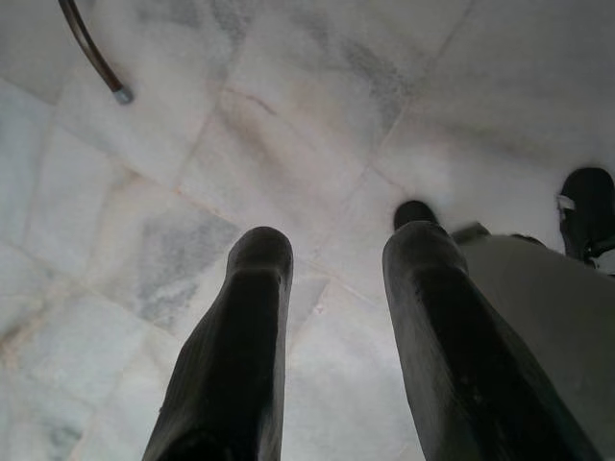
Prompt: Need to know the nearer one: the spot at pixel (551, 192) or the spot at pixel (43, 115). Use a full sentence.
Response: For the spot at pixel (551, 192) versus the spot at pixel (43, 115), closer to the camera is the spot at pixel (551, 192).

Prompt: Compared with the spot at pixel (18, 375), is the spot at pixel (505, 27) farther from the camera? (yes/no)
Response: No.

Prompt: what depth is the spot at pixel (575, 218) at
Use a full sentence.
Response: The spot at pixel (575, 218) lies at roughly 520 millimetres from the camera.

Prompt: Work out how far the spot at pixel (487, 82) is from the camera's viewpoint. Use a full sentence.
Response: The picture puts the spot at pixel (487, 82) at a depth of 529 millimetres.

